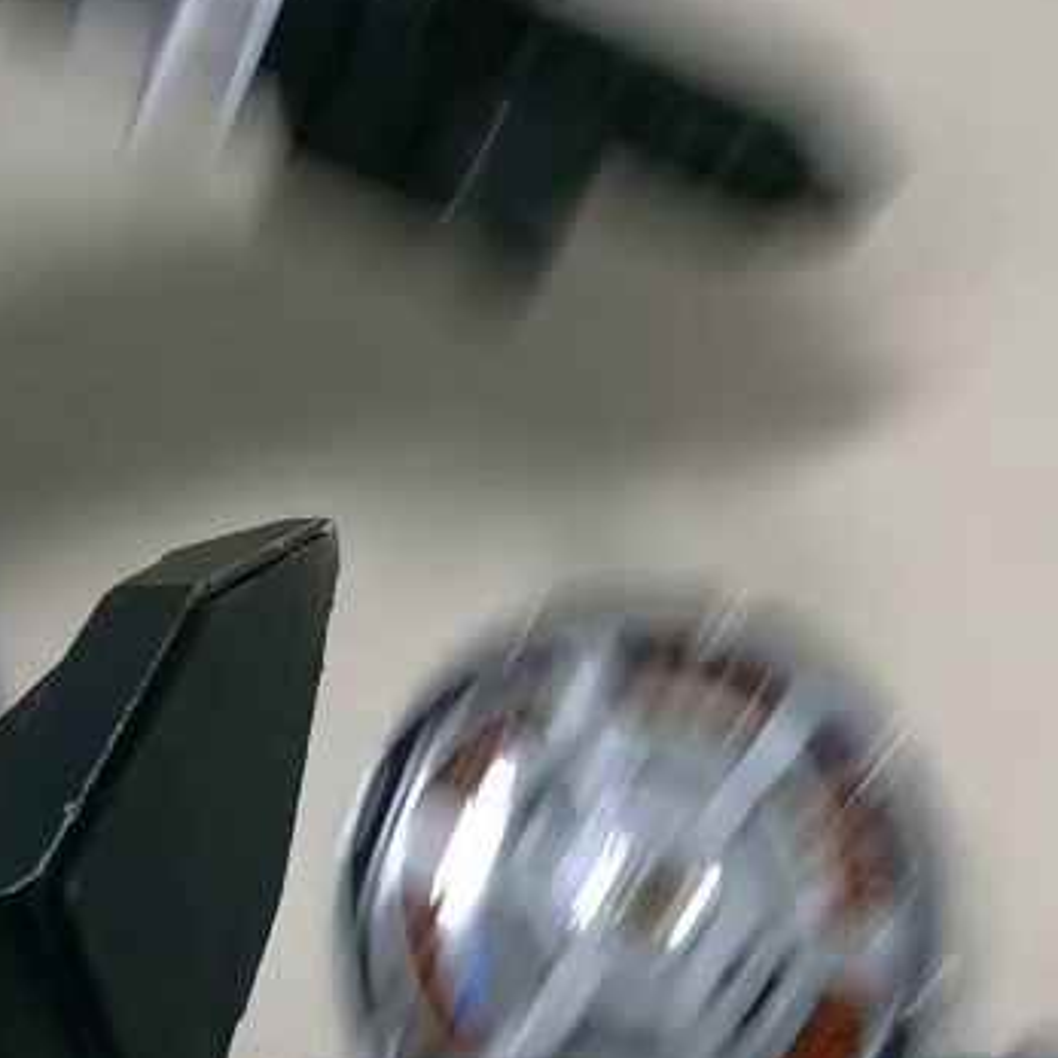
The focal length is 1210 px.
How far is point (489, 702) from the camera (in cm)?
20.8
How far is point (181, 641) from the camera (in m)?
0.073
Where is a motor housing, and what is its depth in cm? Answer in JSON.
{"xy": [650, 864], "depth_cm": 20.0}
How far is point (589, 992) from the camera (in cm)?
19.1
